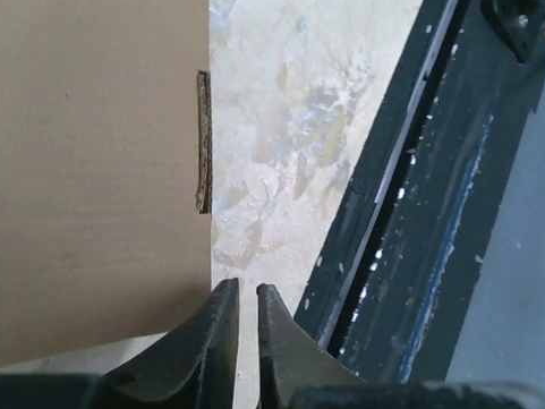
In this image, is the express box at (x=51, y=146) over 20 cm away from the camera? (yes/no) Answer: no
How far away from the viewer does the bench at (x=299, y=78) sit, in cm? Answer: The depth is 22.6 cm.
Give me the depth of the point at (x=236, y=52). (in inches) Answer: Estimated at 7.9 in.
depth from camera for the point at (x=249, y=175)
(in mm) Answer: Close to 209 mm.
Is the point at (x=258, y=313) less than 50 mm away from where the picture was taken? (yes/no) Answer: no
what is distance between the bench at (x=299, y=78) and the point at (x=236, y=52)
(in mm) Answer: About 39 mm apart.
